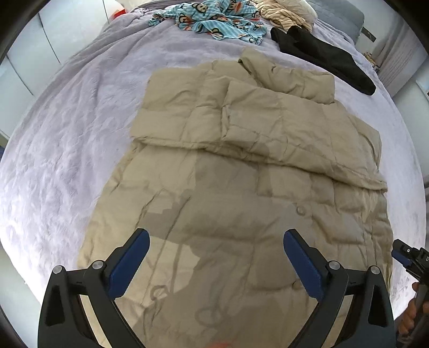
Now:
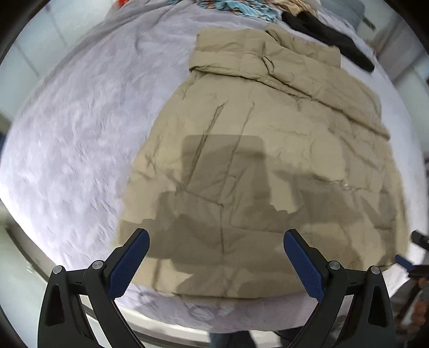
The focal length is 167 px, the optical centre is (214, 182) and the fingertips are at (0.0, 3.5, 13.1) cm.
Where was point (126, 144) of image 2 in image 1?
[76, 228]
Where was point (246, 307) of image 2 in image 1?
out of view
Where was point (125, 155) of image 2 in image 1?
[75, 241]
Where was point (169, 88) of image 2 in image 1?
[111, 164]
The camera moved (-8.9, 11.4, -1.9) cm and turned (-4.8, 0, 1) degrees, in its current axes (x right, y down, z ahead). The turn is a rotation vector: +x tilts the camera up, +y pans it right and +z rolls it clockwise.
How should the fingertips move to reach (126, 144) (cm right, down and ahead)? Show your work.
In image 1: (76, 228)
Lens distortion: too large to triangulate
Estimated depth ≈ 21.0 cm
Right of the camera ≈ -12.5 cm
Down from the camera ≈ -5.4 cm
Offset = (right, down, depth) − fingertips = (-12.5, -5.4, 21.0) − (0.0, 3.5, 13.1) = (-12.5, -8.9, 7.9) cm
Between the fingers? no
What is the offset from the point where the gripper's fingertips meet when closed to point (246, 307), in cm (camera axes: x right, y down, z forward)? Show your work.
In image 1: out of view, so can't triangulate
Estimated depth ≈ 14.2 cm
Right of the camera ≈ 3.5 cm
Down from the camera ≈ 13.7 cm
Offset = (right, down, depth) − fingertips = (3.5, 13.7, 14.2) − (0.0, 3.5, 13.1) = (3.5, 10.2, 1.1) cm
Between the fingers? no
